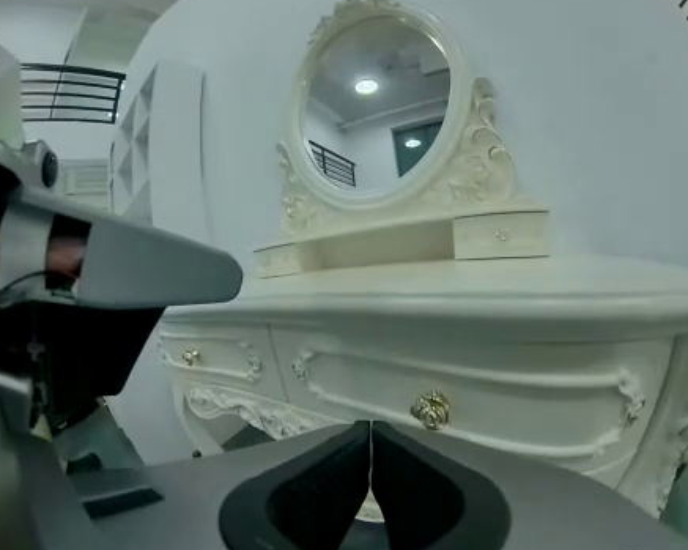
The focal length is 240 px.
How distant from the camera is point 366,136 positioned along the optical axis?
630 mm

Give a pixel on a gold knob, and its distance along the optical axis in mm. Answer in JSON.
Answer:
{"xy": [430, 410], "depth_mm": 156}

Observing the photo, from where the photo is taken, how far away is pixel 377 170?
623 millimetres

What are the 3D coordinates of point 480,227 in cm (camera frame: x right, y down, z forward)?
(23.6, -8.8, 37.5)

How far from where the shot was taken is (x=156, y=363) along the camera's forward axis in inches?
31.75

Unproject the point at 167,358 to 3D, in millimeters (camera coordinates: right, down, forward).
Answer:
(-400, 173, 454)

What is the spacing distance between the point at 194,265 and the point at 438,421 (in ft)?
0.62

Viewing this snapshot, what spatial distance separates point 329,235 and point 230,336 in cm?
32.0

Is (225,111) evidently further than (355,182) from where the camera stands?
Yes

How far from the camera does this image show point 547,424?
10.9 centimetres

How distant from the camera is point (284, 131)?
0.74 metres

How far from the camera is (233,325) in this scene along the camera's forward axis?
311 mm

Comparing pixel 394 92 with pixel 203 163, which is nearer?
pixel 394 92

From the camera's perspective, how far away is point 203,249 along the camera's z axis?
0.10m

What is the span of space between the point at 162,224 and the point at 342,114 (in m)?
0.81

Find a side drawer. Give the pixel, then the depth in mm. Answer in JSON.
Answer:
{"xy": [218, 360], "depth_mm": 357}

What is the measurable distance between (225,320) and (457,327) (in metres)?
0.29

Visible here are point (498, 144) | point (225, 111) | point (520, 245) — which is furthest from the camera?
point (225, 111)

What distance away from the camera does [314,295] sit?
8.46 inches
